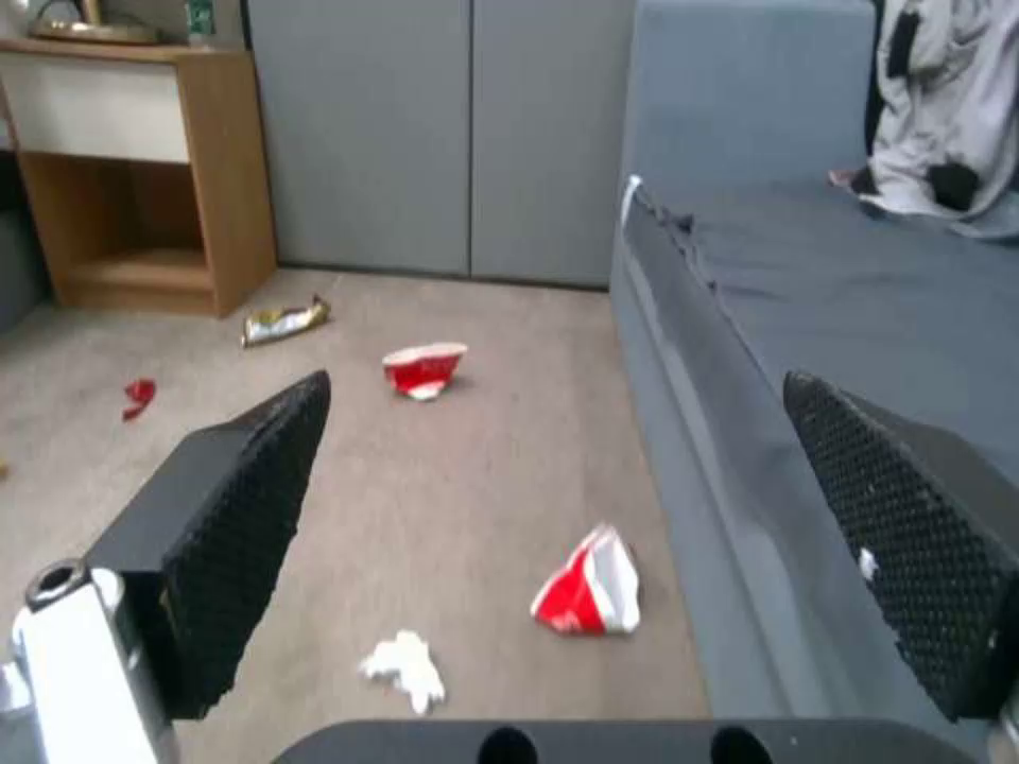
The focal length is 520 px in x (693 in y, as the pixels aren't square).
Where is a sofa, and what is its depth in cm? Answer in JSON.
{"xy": [743, 351], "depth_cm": 48.2}
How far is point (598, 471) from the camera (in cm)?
85.4
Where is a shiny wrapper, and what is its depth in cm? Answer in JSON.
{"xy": [283, 319], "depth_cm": 118.8}
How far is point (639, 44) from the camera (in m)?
1.121
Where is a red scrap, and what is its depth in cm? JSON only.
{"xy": [138, 397], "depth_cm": 95.8}
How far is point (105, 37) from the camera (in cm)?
106.4
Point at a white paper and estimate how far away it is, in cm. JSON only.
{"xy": [406, 666], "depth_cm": 56.0}
